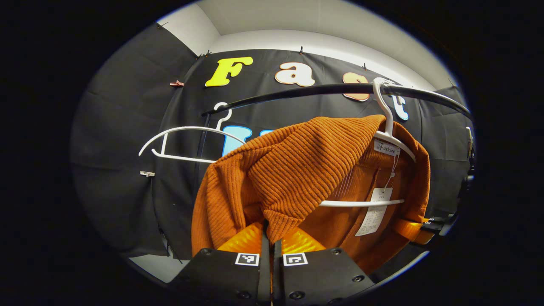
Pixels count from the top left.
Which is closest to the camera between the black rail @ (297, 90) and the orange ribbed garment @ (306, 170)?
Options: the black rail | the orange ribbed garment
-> the orange ribbed garment
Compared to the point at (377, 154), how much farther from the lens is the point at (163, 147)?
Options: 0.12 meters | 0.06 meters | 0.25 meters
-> 0.12 meters
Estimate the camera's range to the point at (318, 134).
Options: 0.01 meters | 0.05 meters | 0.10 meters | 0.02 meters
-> 0.10 meters
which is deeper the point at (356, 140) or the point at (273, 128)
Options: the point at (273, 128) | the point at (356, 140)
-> the point at (273, 128)
